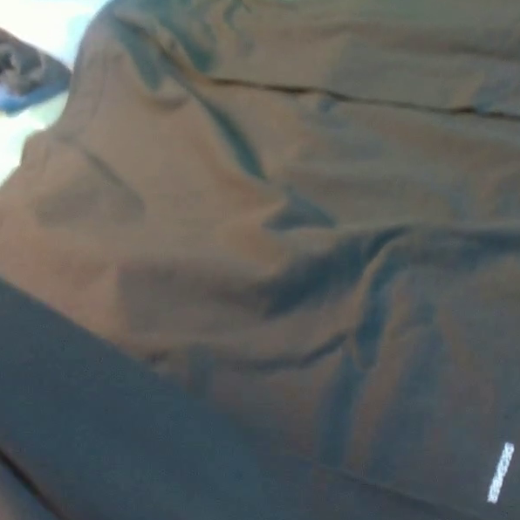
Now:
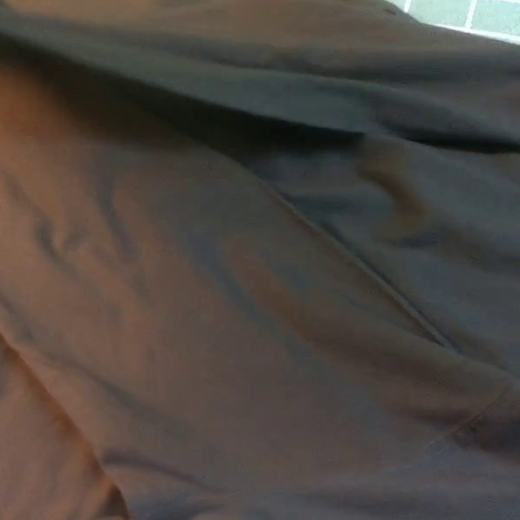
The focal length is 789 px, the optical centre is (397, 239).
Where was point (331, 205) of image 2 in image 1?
[510, 243]
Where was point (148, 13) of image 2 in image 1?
[319, 80]
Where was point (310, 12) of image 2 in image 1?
[477, 62]
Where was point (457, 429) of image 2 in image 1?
out of view
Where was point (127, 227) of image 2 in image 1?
[300, 275]
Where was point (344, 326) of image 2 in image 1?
out of view
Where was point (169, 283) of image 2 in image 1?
[342, 328]
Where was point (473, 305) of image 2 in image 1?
out of view
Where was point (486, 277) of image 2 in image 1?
out of view
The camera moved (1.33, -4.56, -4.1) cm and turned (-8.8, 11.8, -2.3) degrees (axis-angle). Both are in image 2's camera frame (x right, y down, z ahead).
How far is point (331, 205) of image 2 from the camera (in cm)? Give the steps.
In image 1: (510, 243)
Lens distortion: small
Without the rotation = (510, 243) rotated by (8.8, -11.8, 2.3) degrees = (349, 122)
Shift in y = 122 - 205 = -83 px
Pixels from centre = 122 - 239 = -117 px
Depth = (focal length * move down - pixels from centre * move ahead) / shift = (789 * (-4.56) - (-117) * (-4.1)) / (-83) = (-3597.84 - 479.7) / (-83) = -4077.54 / (-83) = 49.1 cm
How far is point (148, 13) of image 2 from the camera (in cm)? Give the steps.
In image 1: (319, 80)
Lens distortion: small
Without the rotation = (319, 80) rotated by (8.8, -11.8, 2.3) degrees = (151, -68)
Shift in y = -68 - 13 = -81 px
Pixels from centre = -68 - 239 = -307 px
Depth = (focal length * move down - pixels from centre * move ahead) / shift = (789 * (-4.56) - (-307) * (-4.1)) / (-81) = (-3597.84 - 1258.7) / (-81) = -4856.54 / (-81) = 60.0 cm
